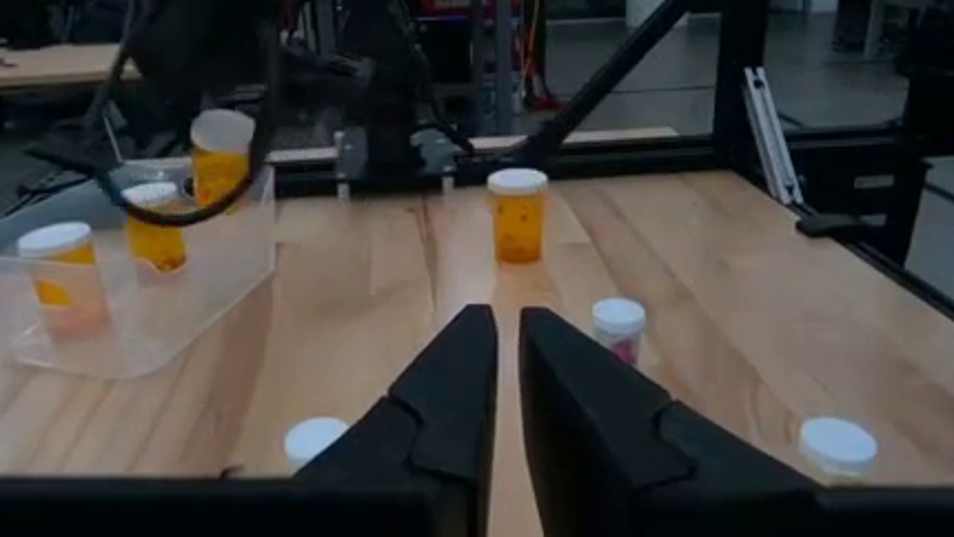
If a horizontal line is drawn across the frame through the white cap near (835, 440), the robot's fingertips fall above it.
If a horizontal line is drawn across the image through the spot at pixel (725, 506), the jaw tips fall above it.
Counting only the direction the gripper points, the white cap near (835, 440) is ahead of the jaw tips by 13.3 cm.
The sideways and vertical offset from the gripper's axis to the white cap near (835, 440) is 13.6 cm to the right and 11.7 cm down.
